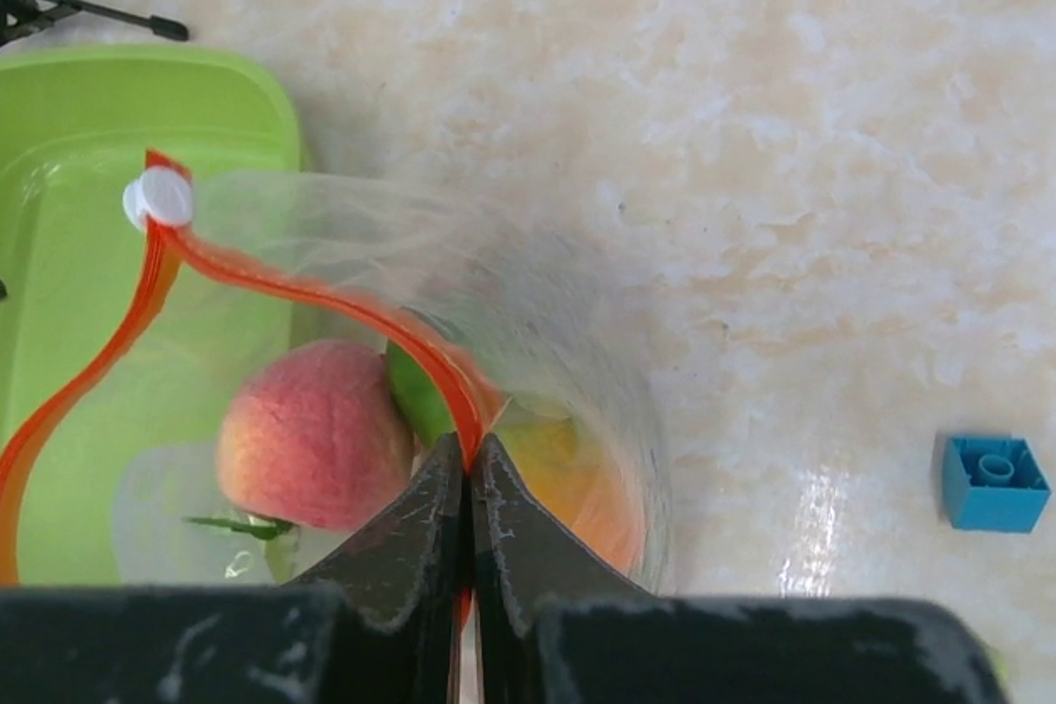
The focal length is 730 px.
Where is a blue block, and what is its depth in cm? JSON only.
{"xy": [996, 487], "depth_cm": 31.7}
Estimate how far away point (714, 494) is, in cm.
36.4
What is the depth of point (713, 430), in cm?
36.8
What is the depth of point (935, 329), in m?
0.35
